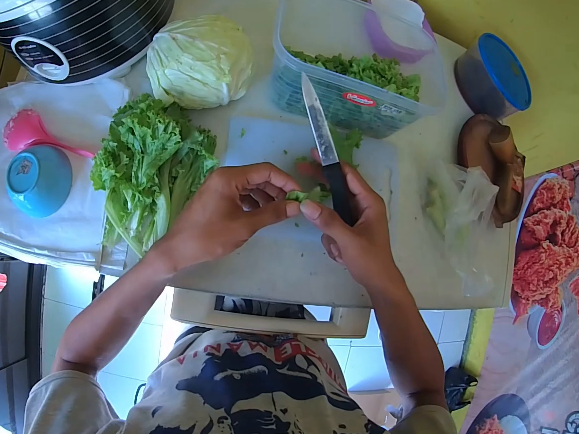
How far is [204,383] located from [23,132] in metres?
0.40

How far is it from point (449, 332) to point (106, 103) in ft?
6.79

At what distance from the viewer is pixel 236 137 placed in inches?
14.62

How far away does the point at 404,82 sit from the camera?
0.37 metres

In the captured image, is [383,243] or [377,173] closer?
[383,243]

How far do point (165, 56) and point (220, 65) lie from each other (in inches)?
2.62

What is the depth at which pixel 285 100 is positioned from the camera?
0.38 m

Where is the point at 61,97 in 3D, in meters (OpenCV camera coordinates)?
(-0.312, -0.174, 0.321)

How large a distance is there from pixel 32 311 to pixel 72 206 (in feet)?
3.98

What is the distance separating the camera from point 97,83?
1.091ft

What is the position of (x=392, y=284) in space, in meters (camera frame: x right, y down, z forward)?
(0.108, 0.067, 0.299)

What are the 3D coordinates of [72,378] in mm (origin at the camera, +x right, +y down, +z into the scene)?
(-215, 177, 230)

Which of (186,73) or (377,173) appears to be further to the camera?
(377,173)

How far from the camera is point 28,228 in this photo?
0.30 meters

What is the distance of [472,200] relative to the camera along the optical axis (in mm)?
362

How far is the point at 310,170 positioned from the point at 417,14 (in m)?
0.38

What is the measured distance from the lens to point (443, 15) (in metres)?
0.48

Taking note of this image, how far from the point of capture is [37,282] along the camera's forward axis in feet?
3.34

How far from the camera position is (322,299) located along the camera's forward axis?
386 mm

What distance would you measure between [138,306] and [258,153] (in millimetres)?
229
